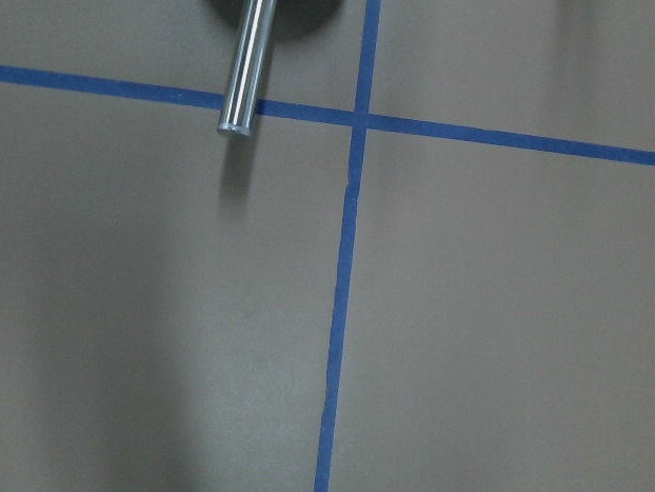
- What is the distance between the camera and point column 191, row 241 in centimeters?
- 31.8 cm or so.
- How far is point column 191, row 241 away from point column 434, row 178 in centimeters?
- My estimate is 17.0 cm.
- Is it more than 80 cm from the camera to point column 294, row 139? Write 1 for yes and 0 for no.
- 0
- Camera-to-point column 102, row 370 range in centimeters?
- Its depth is about 31.6 cm.
- How far does the camera sit from point column 108, row 358 in centimeters?
- 31.6 cm.
- Give me the range from the camera to point column 84, row 456. (in centimeters)
- 31.9 cm.
